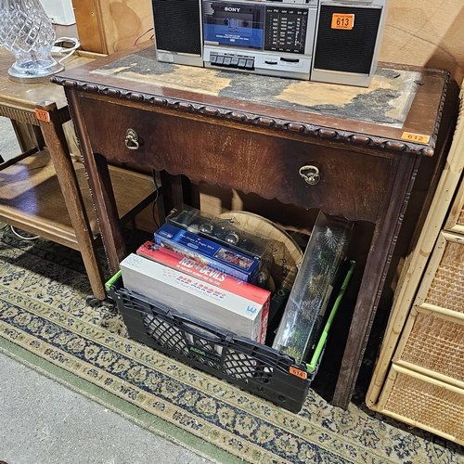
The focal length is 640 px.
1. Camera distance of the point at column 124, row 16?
1.61 m
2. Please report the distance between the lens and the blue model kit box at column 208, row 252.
1.49 m
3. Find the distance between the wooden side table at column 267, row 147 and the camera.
1.19 m
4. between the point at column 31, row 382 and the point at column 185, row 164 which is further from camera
the point at column 31, row 382
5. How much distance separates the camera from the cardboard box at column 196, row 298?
1.41 m
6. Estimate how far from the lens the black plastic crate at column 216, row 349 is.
1.47 m
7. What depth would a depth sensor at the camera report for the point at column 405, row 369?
1.34 m
